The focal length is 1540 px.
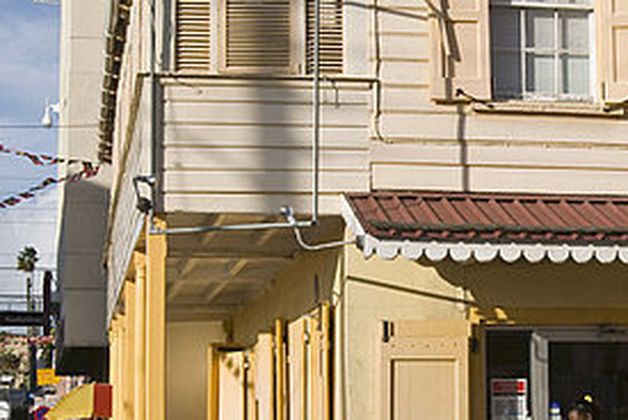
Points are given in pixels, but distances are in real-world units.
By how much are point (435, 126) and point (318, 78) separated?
41.5 inches

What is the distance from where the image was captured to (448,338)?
12490mm

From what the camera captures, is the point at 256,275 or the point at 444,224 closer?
the point at 444,224

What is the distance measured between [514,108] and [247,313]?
27.4 ft

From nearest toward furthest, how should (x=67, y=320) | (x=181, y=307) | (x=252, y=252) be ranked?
(x=252, y=252) < (x=181, y=307) < (x=67, y=320)

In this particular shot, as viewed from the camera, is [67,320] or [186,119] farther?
[67,320]

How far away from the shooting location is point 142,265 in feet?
47.0

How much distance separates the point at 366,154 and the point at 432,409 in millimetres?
2158

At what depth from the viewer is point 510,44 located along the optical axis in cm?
1312

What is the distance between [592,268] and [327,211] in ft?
7.60

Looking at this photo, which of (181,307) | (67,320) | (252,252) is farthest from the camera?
(67,320)

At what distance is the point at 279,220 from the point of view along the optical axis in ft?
41.3

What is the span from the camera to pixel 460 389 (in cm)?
1246

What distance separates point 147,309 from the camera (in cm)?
1258

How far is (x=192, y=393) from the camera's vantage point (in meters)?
24.1

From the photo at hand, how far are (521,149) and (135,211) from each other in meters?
3.58

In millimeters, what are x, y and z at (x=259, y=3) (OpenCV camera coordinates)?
(-447, -1700, 12777)

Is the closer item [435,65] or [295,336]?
[435,65]

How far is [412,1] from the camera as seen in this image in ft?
42.2

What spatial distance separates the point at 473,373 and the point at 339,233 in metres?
1.64

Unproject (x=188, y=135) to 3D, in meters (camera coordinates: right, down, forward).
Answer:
(-0.99, -0.59, 12.40)

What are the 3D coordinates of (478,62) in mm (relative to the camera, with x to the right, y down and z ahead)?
(1373, -1234, 12831)

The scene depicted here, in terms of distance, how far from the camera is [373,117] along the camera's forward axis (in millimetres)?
12705
